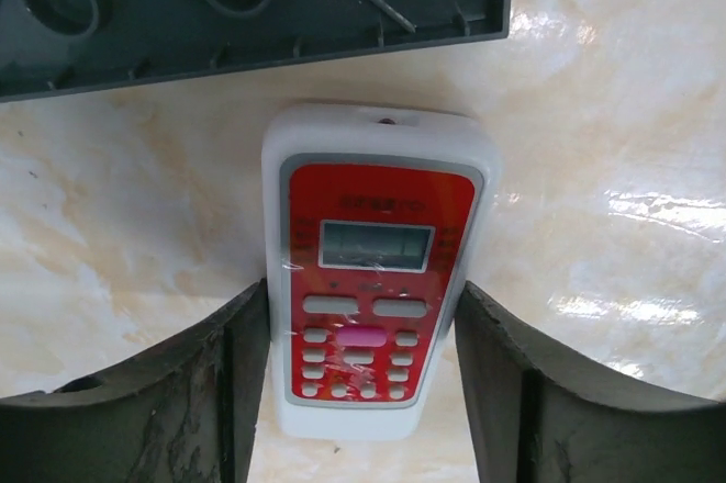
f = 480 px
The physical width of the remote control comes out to 51 mm.
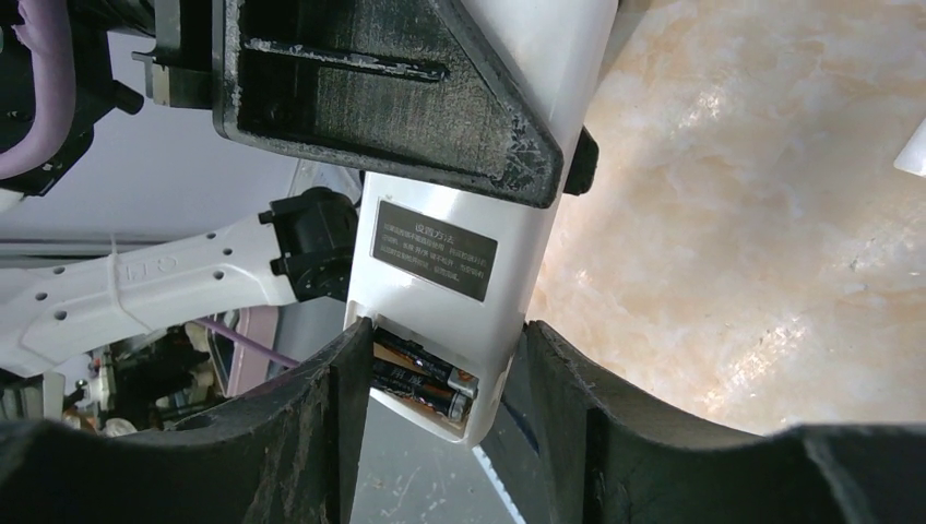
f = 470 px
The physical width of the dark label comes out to 16 mm.
